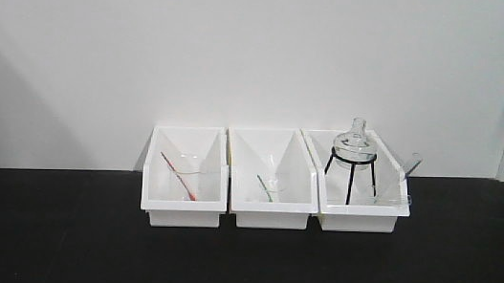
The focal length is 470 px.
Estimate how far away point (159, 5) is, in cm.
92.6
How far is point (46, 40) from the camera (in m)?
0.968
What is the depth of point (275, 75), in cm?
97.1
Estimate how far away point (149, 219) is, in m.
0.880
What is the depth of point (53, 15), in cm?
94.4
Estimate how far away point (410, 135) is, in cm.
102.7
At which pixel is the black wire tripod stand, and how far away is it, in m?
(372, 162), 0.945 m
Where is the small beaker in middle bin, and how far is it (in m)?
(268, 187), 0.979 m
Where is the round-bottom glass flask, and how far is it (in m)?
(354, 148), 0.901 m
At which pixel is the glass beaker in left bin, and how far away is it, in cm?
(186, 168), 104.1 cm
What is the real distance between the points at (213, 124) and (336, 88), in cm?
26.8
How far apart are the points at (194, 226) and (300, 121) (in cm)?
33.0
